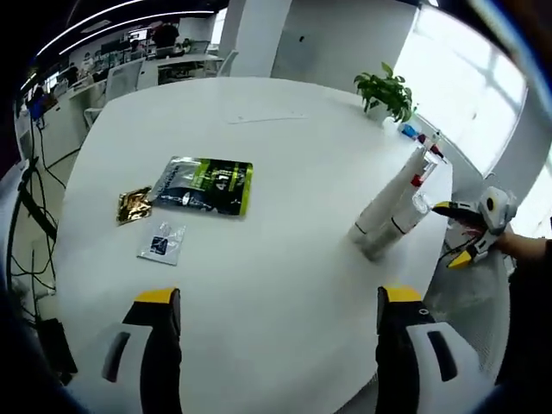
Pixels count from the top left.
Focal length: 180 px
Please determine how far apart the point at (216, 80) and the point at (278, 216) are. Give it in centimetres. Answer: 85.3 centimetres
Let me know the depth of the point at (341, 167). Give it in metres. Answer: 0.403 metres
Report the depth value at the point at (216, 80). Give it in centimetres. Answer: 72.2 centimetres
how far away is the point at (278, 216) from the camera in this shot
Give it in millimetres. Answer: 272 millimetres
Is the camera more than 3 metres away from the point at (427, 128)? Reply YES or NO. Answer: NO
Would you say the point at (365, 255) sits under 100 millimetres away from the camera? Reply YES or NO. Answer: NO
